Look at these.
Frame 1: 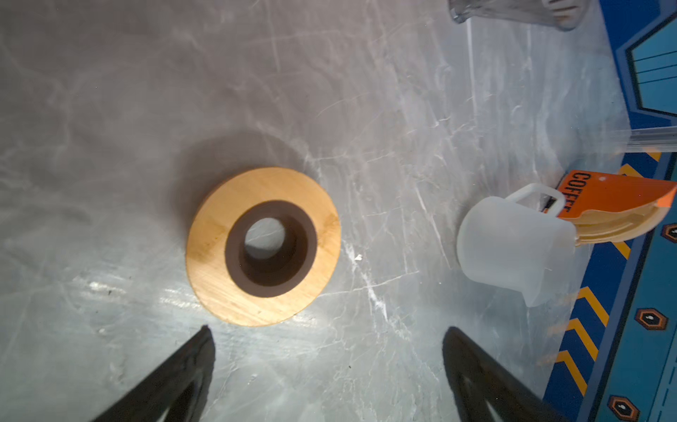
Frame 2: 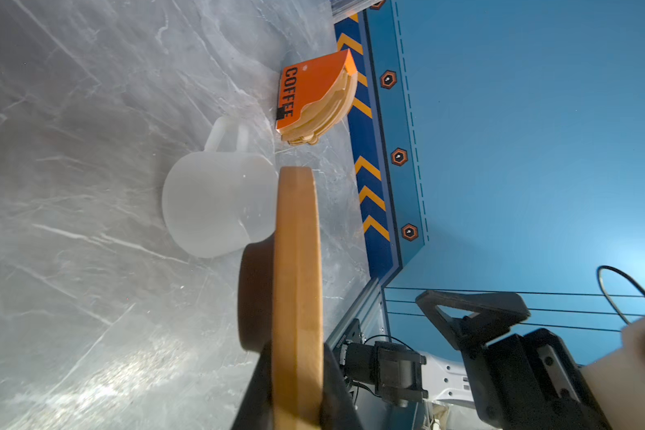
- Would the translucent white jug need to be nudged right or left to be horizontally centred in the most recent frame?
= right
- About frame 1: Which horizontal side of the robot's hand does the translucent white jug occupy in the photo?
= right
